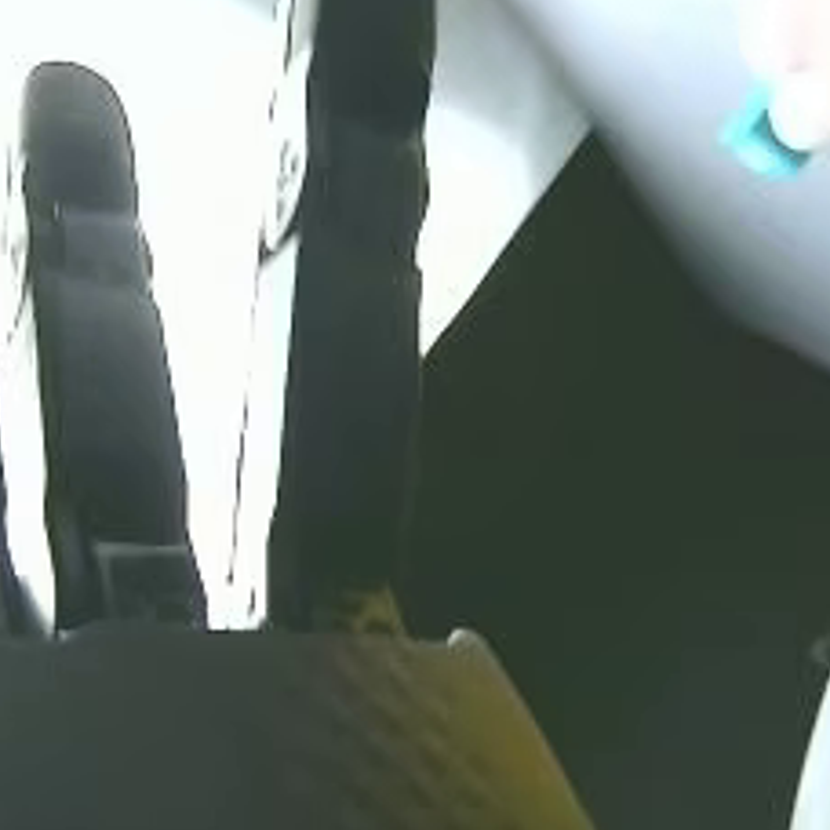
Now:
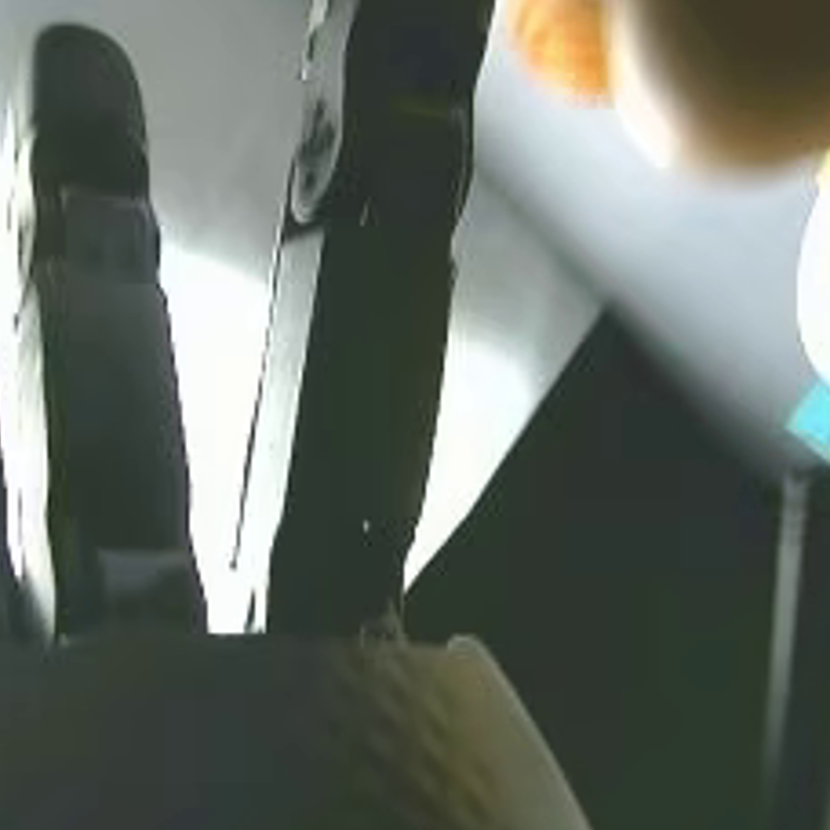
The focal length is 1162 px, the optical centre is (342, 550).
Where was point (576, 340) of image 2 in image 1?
[567, 153]
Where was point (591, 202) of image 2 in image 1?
out of view
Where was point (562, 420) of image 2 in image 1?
[556, 231]
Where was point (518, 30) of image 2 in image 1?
out of view
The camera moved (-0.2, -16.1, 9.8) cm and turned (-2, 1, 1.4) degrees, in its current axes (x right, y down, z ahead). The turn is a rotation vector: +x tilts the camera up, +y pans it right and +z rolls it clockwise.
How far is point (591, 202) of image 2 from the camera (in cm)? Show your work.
In image 1: out of view, so can't triangulate
Estimated depth ≈ 40.7 cm
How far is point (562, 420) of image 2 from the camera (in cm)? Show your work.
In image 1: (556, 231)
Lens distortion: small
With the camera's turn undone = (556, 231) rotated by (2, -1, -1.4) degrees = (529, 183)
Parallax in y = 183 - 420 = -237 px
Pixels from centre = 183 - 550 = -367 px
Depth = (focal length · move down - pixels from centre · move ahead) / parallax = (1162 · (-16.1) - (-367) · 9.8) / (-237) = (-18708.2 - (-3596.6)) / (-237) = -15111.6 / (-237) = 63.8 cm
